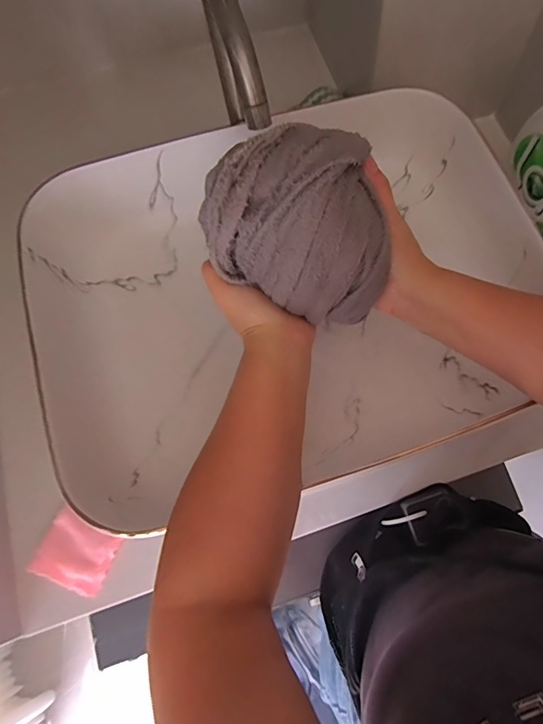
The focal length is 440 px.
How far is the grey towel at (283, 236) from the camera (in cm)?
35.0
